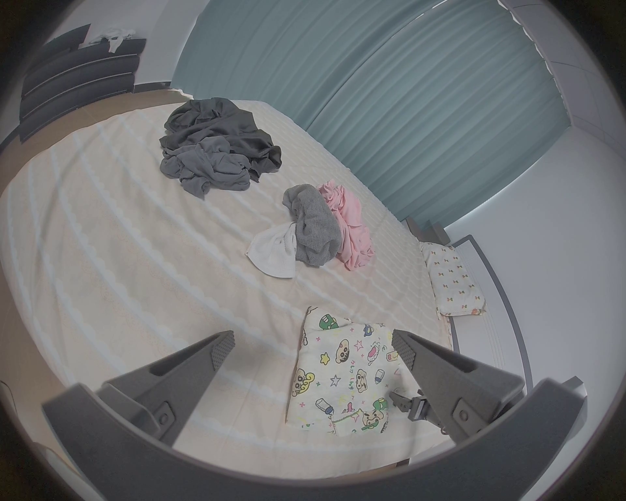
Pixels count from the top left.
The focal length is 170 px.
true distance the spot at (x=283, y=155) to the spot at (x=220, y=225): 48 cm.
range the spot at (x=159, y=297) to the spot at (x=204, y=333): 9 cm.
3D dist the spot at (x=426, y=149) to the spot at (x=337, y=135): 77 cm.
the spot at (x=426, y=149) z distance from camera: 112 cm.
